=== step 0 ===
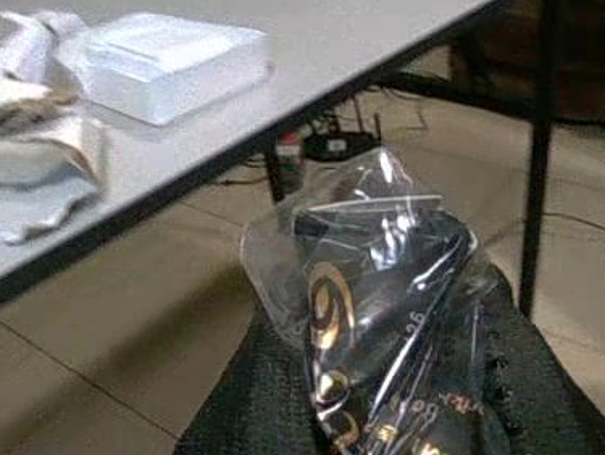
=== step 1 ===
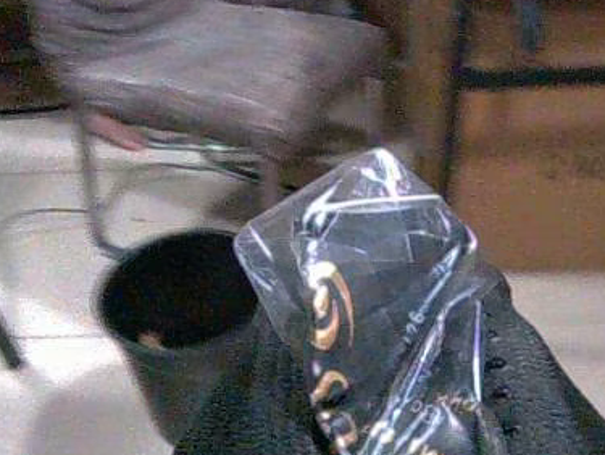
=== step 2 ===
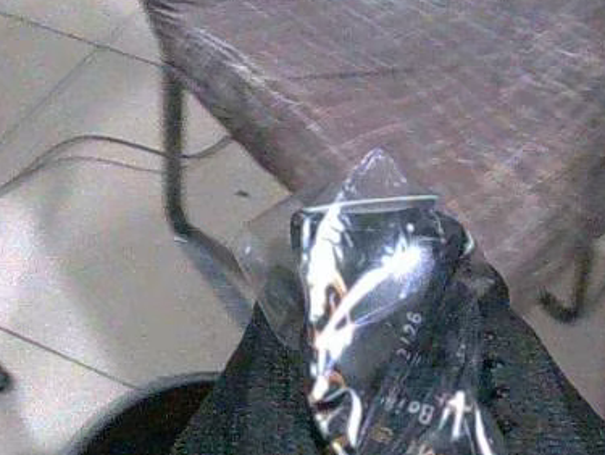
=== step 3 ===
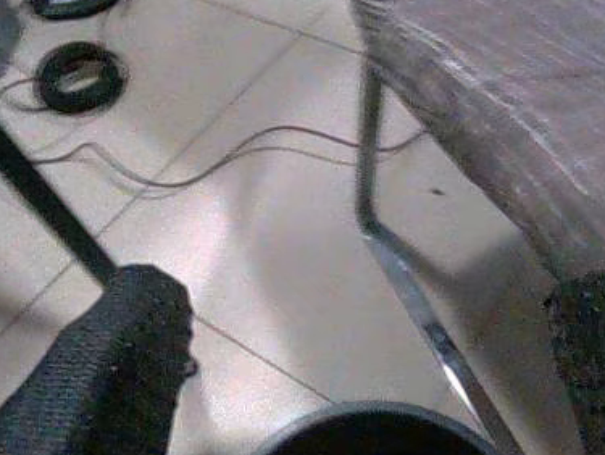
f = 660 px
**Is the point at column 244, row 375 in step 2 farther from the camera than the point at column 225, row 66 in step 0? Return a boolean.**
False

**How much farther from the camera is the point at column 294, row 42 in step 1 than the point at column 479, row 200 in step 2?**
62.6 cm.

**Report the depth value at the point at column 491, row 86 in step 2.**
52.4 cm.

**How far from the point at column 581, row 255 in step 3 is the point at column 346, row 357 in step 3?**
45.4 cm.

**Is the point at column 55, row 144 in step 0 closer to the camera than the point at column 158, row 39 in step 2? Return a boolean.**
True

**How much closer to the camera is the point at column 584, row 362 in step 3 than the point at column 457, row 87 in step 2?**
43.3 cm.

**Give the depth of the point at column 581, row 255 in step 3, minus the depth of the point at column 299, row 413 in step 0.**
29.8 cm.

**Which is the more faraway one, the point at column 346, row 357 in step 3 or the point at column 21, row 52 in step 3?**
The point at column 21, row 52 in step 3.

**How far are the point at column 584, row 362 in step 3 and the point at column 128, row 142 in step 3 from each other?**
101.8 cm.

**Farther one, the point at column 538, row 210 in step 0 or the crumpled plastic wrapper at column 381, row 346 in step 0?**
The point at column 538, row 210 in step 0.

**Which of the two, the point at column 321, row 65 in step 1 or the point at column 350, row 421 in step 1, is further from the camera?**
The point at column 321, row 65 in step 1.

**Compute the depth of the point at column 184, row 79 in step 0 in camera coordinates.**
42.8 cm.

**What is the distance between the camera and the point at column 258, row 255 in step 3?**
88.1 cm.

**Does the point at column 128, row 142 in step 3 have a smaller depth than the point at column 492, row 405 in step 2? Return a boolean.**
False

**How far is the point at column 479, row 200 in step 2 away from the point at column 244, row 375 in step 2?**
40.1 cm.

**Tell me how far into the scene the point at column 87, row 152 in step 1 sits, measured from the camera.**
117.3 cm.

